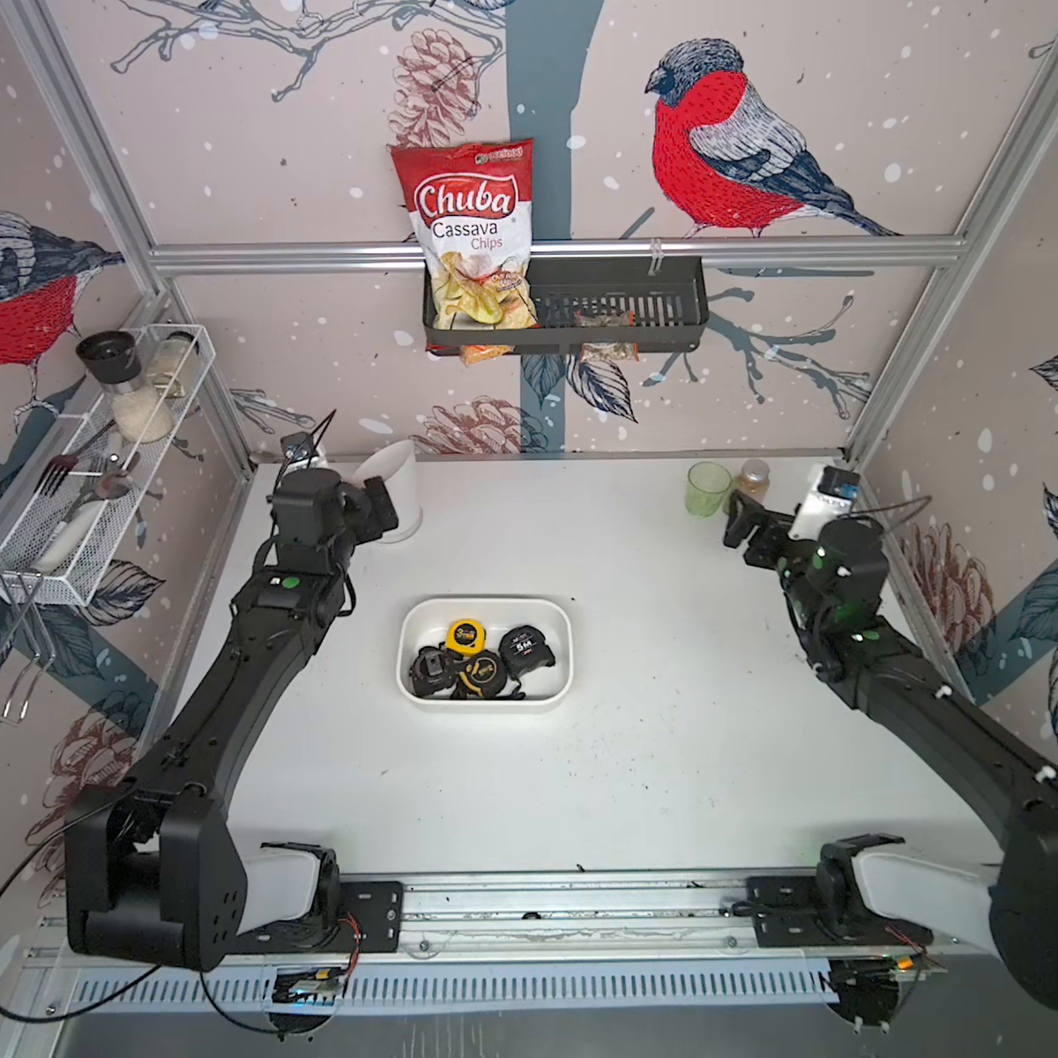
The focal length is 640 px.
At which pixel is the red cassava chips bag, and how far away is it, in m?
(473, 209), 0.830 m
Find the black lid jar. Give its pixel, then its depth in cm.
(141, 412), 79.3 cm
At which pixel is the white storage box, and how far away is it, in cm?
(423, 622), 95.5 cm
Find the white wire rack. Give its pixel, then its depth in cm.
(54, 534), 70.5 cm
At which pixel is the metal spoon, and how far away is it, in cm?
(114, 483), 72.1 cm
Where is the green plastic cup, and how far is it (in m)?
(708, 482), 1.140 m
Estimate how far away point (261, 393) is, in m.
1.178
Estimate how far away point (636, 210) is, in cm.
94.2
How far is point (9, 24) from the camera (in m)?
0.715
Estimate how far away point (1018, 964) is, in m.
0.436
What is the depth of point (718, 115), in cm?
84.4
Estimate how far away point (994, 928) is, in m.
0.453
